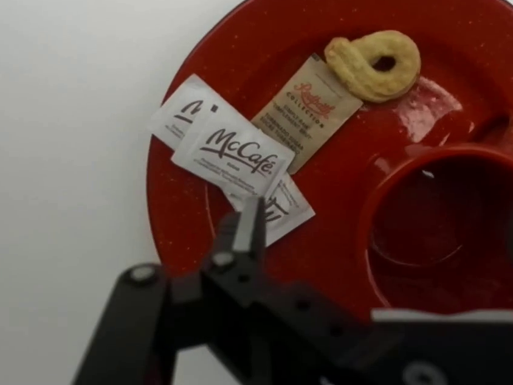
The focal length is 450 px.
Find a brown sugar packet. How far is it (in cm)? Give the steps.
Location: (313, 106)
Endpoints: (277, 140), (337, 79)
Apparent size = √((337 − 277)² + (140 − 79)²) = 86 px
True size ≈ 5.3 cm
Depth = focal length × true size ÷ apparent size = 450 × 5.3 ÷ 86 = 27.7 cm
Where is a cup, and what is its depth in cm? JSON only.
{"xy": [445, 191], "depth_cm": 27.7}
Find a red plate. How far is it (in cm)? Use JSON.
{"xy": [493, 66], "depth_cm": 25.6}
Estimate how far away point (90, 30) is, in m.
0.279
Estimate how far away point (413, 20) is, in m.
0.257
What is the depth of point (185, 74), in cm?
26.0
